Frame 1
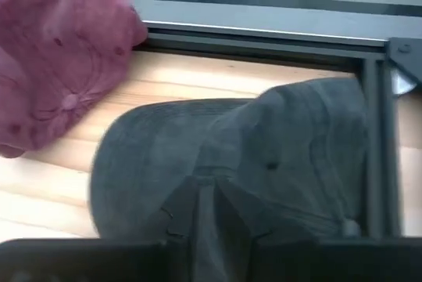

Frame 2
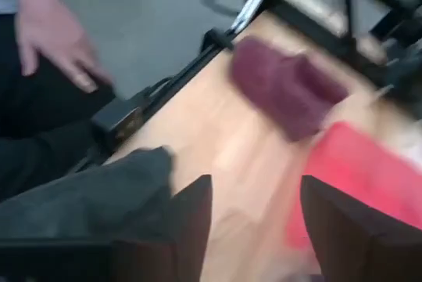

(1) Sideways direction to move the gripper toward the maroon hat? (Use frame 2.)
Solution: right
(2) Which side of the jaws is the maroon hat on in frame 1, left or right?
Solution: left
